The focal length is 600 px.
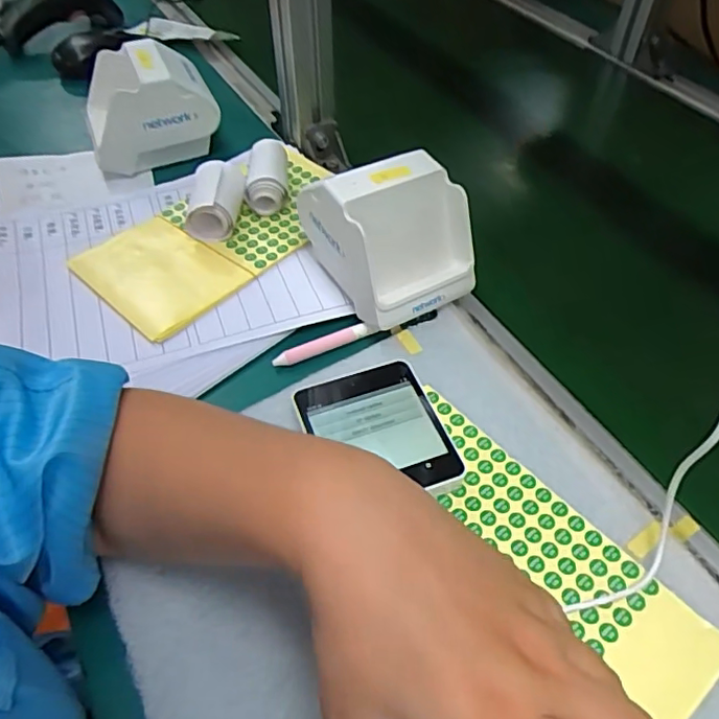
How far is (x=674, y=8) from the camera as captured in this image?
69.0 centimetres

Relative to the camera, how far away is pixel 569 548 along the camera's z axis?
345mm

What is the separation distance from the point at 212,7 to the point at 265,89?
0.242 meters

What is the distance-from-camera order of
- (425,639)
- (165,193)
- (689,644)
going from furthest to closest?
1. (165,193)
2. (689,644)
3. (425,639)

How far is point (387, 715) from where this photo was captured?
0.195 metres

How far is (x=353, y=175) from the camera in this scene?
0.424 meters

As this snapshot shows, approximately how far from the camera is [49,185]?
0.569m

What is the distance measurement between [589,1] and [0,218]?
0.833m

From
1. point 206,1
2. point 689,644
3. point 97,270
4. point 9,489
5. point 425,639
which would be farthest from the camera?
point 206,1

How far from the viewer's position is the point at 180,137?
0.565 meters

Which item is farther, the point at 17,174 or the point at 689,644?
the point at 17,174

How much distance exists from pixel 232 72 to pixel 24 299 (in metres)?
0.423

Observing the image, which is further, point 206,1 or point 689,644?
point 206,1

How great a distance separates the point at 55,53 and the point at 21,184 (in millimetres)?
229

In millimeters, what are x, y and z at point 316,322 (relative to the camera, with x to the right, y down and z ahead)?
(-33, -28, 454)

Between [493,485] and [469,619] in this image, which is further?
[493,485]

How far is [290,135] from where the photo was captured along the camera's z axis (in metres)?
0.602

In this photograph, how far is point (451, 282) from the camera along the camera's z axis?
0.447 metres

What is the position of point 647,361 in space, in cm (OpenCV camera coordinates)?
(26.7, 0.1, 55.6)

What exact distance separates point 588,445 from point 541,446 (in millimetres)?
31

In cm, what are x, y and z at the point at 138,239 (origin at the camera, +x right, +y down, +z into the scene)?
(-18.4, -10.0, 49.9)

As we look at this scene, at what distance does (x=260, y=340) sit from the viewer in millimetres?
439

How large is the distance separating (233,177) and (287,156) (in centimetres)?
7.2
